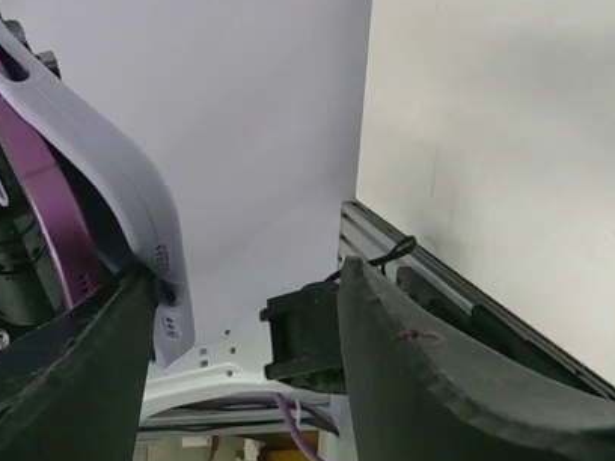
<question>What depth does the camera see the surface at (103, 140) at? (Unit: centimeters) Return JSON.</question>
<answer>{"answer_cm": 13.5}</answer>
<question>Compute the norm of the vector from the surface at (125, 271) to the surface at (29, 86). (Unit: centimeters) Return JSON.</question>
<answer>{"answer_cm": 4.7}</answer>
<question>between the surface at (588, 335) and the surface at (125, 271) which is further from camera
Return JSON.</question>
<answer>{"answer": "surface at (588, 335)"}</answer>
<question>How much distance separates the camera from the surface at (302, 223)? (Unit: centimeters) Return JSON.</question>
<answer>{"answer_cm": 84.2}</answer>
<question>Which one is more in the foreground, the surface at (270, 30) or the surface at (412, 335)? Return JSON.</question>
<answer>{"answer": "surface at (412, 335)"}</answer>
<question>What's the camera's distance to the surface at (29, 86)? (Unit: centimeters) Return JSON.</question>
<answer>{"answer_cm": 13.7}</answer>
